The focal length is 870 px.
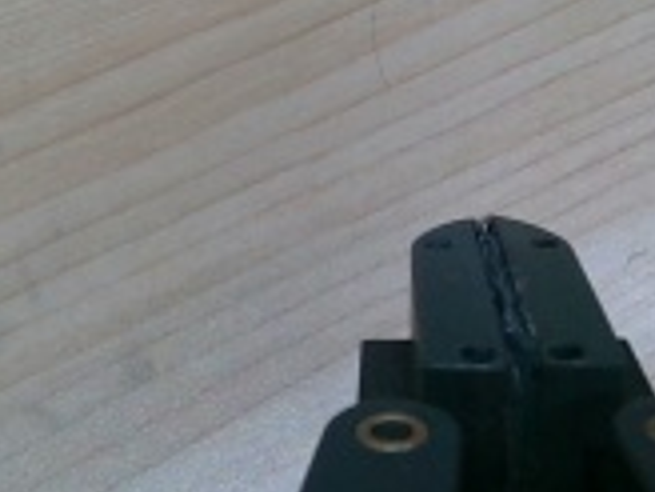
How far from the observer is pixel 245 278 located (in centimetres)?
14.8

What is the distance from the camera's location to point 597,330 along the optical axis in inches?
3.18

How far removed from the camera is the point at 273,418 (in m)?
0.14

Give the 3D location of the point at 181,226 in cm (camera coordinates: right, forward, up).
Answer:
(-2.5, 15.3, 0.4)

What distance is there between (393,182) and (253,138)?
0.03m

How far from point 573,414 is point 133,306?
0.09 m

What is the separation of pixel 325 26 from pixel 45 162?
0.193ft

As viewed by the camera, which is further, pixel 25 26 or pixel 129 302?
pixel 25 26

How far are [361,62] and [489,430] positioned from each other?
103mm

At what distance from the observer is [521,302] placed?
8.7cm

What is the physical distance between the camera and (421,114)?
160 millimetres

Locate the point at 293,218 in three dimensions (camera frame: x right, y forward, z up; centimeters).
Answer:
(-0.6, 15.2, 0.5)

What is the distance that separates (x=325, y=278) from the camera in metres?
0.15

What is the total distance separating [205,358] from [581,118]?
80 millimetres

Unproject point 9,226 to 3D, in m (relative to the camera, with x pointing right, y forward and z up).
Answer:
(-0.055, 0.156, 0.004)

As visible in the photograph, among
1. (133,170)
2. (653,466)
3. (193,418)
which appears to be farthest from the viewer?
(133,170)

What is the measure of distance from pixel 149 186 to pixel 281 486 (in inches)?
2.31

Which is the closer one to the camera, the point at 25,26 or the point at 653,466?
the point at 653,466

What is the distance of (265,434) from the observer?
0.14 metres

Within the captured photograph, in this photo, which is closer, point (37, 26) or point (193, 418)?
point (193, 418)

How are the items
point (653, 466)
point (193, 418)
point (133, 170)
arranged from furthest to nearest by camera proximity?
point (133, 170) → point (193, 418) → point (653, 466)

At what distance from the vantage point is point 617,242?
0.15 meters

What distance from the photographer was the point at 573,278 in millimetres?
90
